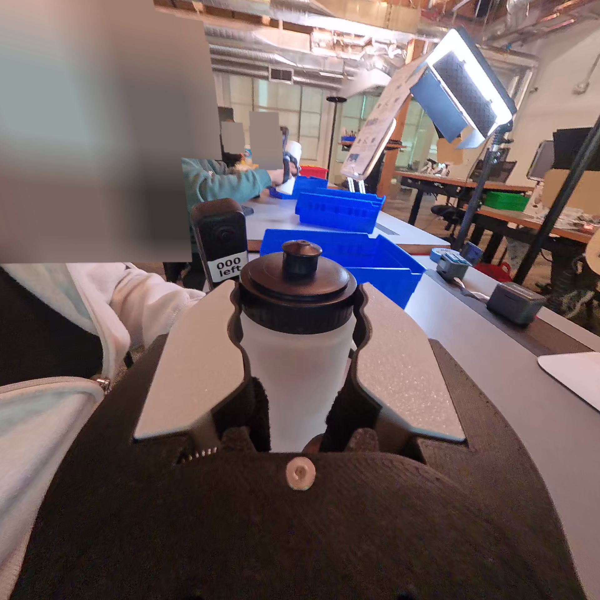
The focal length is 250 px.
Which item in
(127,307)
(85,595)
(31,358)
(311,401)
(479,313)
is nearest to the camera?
(85,595)

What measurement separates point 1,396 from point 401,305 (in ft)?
1.627

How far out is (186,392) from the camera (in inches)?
2.75

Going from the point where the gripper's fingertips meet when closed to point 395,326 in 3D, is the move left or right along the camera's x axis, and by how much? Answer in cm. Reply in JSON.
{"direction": "right", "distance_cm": 3.8}

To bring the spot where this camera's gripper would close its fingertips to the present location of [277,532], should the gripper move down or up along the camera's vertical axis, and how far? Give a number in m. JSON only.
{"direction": "down", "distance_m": 0.048}

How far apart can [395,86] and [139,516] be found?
4.640 ft

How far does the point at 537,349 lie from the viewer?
0.438m

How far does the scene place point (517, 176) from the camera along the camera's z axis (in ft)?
14.142

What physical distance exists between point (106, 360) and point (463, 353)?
0.474 m

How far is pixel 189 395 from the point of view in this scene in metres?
0.069

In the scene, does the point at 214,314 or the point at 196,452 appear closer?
the point at 196,452

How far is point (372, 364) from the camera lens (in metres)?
0.079

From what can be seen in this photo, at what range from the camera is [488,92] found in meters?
0.657

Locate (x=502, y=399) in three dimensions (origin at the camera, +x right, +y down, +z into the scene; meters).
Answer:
(0.270, 0.133, 0.335)

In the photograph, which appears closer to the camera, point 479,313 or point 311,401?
point 311,401

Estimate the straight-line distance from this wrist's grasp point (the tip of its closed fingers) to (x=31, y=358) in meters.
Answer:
0.217

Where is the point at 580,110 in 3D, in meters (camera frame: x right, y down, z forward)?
(4.035, -2.728, 3.618)

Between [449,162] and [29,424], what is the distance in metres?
3.199

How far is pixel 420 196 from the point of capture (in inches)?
119.71

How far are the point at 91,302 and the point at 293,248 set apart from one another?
0.652 feet

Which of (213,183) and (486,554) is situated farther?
(213,183)

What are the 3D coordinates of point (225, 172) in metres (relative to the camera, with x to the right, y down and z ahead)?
(-0.278, -0.473, 0.935)

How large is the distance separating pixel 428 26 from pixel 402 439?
5.841 meters

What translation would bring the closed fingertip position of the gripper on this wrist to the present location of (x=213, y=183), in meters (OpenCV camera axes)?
(-0.270, -0.359, 0.651)

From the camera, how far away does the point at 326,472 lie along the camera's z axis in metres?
0.050

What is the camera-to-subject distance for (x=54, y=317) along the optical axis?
22.1 centimetres

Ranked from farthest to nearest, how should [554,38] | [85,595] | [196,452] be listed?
[554,38] → [196,452] → [85,595]
